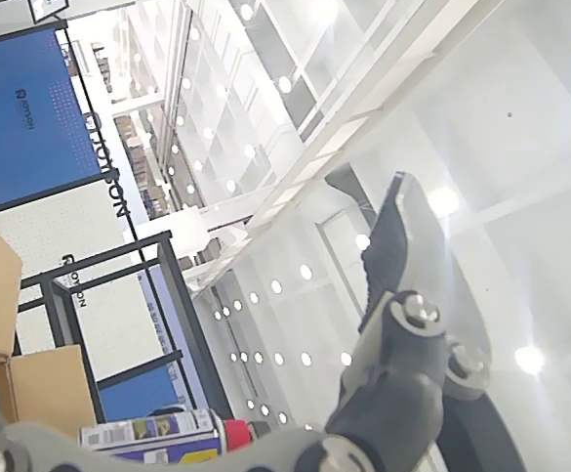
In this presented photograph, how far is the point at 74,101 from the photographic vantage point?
10.987 ft

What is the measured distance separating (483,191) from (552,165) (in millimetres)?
638

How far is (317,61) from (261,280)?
292.6 centimetres

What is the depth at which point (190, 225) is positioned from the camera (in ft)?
17.526

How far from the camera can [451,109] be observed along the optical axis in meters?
4.905

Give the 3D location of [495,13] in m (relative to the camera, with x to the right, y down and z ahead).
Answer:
(1.844, -1.946, 4.319)

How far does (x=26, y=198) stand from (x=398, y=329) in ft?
11.579

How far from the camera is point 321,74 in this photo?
16.480 ft

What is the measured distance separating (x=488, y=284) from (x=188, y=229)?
3.054m

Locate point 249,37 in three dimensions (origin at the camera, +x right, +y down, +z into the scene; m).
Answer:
(-0.345, -2.135, 4.907)

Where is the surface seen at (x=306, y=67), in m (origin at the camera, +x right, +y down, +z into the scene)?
(0.257, -1.788, 5.017)

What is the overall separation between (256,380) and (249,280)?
3.995ft

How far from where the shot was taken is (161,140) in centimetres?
540.7

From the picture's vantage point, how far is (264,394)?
626.0 centimetres

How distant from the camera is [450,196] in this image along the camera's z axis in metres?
5.216

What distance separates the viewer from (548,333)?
16.527 ft

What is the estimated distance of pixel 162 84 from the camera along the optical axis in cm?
509.5

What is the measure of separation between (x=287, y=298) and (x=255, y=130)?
2.231 m
